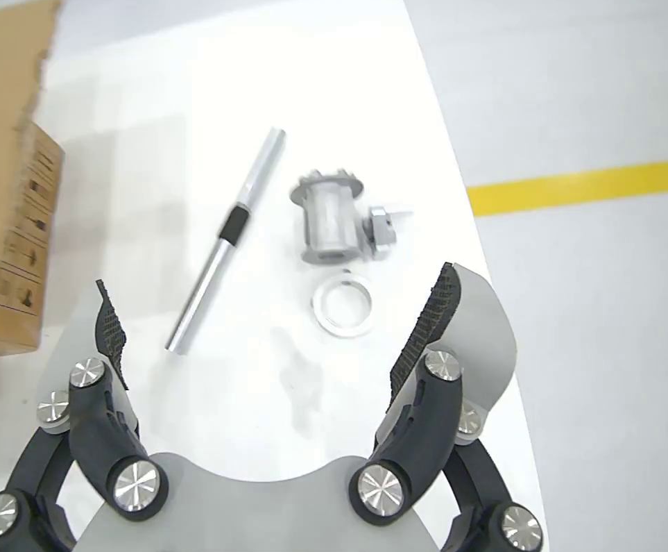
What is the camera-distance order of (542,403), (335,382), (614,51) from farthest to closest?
1. (614,51)
2. (542,403)
3. (335,382)

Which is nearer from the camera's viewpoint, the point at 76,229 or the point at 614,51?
the point at 76,229

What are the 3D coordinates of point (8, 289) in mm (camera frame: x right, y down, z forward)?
(-275, 13, 234)

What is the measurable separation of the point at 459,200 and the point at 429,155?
0.051 metres

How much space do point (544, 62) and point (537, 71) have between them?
0.057 meters

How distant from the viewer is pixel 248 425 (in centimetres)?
24.1

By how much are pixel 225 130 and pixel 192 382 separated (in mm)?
247

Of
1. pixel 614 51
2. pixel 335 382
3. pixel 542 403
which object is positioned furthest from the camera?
pixel 614 51

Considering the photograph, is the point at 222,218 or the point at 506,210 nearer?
the point at 222,218

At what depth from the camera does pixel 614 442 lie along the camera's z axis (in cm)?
84.5

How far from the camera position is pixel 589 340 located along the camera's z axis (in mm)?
923

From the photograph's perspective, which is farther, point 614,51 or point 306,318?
point 614,51

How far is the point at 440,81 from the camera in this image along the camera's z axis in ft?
3.841

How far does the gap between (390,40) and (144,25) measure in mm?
1661

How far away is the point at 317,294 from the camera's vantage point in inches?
10.39

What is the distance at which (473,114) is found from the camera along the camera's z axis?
1129mm

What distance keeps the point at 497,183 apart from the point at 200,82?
3.136 feet

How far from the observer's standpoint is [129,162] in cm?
31.6

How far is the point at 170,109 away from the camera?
33.6 cm

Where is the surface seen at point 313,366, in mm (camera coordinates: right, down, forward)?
(-19, 70, 254)

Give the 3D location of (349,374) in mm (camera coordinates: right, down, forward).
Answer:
(9, 74, 252)

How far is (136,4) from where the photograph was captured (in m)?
1.404

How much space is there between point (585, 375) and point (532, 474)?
0.830 metres
